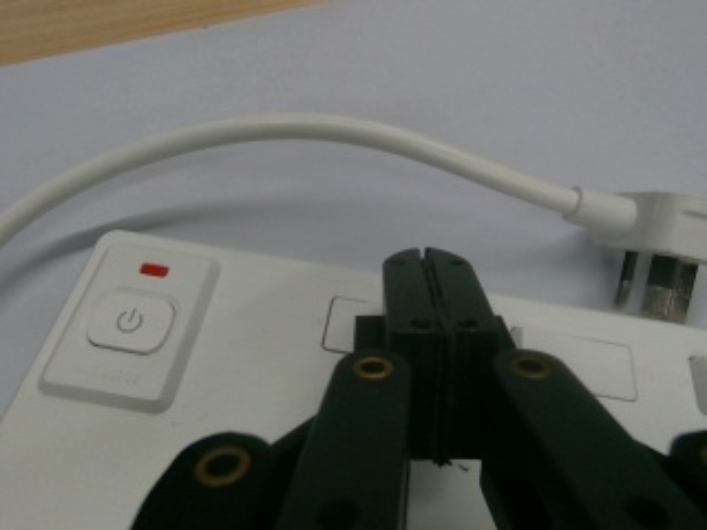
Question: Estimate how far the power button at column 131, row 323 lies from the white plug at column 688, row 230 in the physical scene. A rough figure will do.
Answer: Estimated: 6 inches.

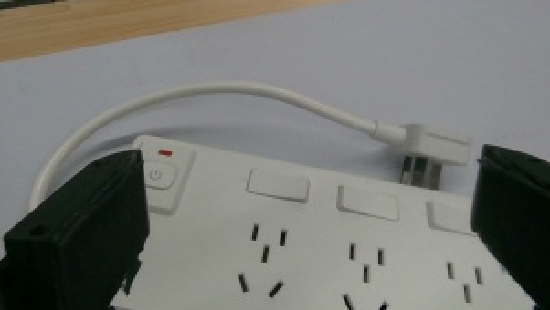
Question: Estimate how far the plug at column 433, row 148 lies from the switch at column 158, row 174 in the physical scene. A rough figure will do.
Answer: Estimated: 6 inches.

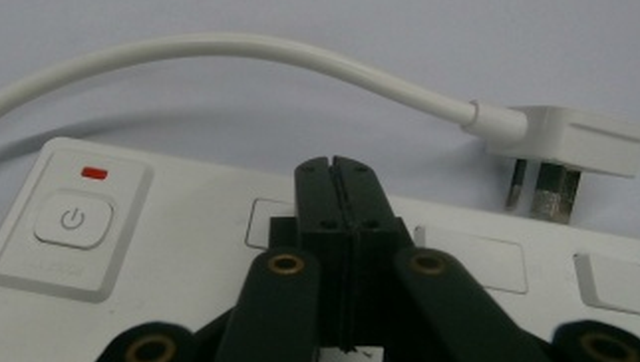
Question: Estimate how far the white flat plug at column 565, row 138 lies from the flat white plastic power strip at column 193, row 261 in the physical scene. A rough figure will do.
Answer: Estimated: 4 inches.

